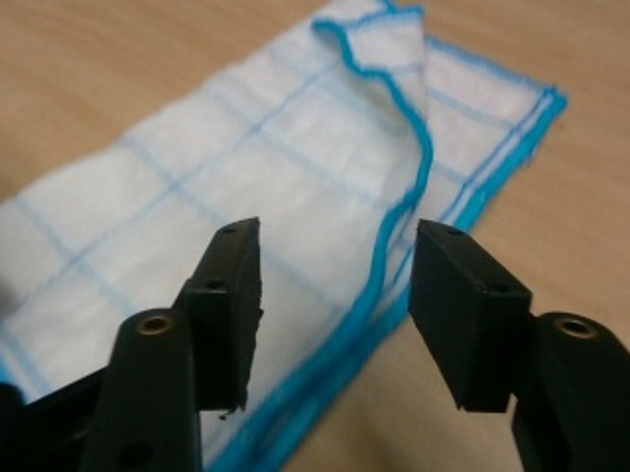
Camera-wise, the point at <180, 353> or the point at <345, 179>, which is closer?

point at <180, 353>

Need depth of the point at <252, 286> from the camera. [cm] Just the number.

9.2

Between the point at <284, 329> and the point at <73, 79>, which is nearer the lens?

point at <284, 329>

